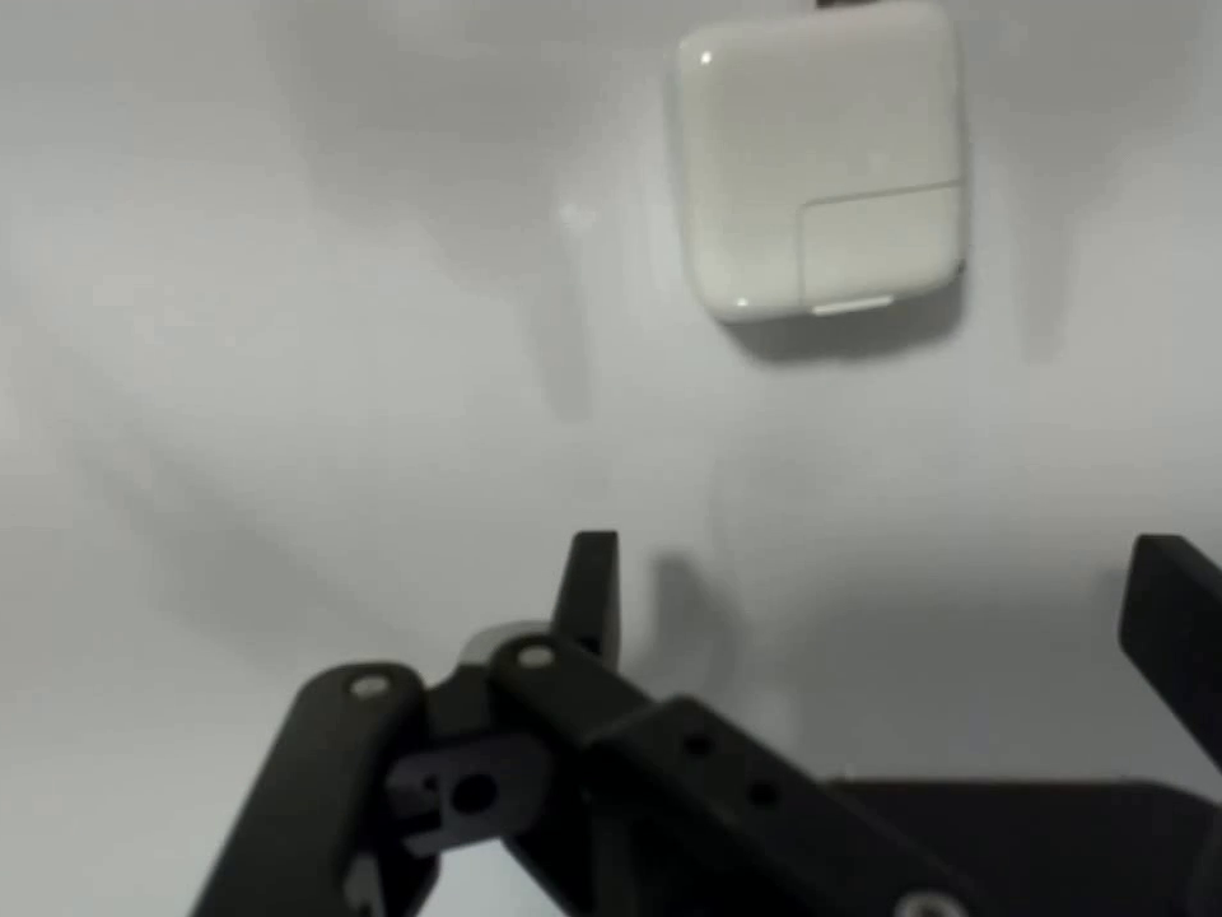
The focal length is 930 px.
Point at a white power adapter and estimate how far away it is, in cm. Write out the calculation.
Pixel: (817, 142)
Edge pixels: (673, 178), (968, 146)
Apparent size = sqrt((968 - 673)**2 + (178 - 146)**2) = 297 px
Actual size ~ 4.7 cm
Depth = focal length * actual size / apparent size = 930 * 4.7 / 297 = 14.7 cm
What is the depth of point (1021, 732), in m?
0.222
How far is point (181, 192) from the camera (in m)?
0.164
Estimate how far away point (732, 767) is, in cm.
8.8
